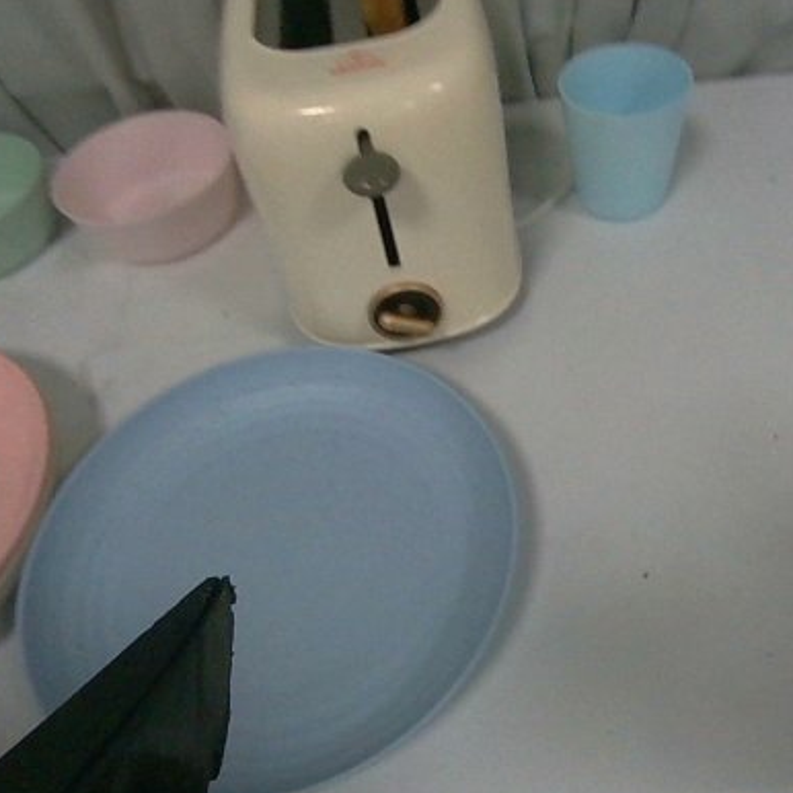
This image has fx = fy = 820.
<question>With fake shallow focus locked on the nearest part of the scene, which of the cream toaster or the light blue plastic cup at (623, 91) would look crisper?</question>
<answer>the cream toaster</answer>
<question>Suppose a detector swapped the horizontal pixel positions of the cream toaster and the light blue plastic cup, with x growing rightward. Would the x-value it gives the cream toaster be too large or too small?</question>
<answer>too large</answer>
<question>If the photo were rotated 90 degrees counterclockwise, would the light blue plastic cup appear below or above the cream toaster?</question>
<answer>above</answer>
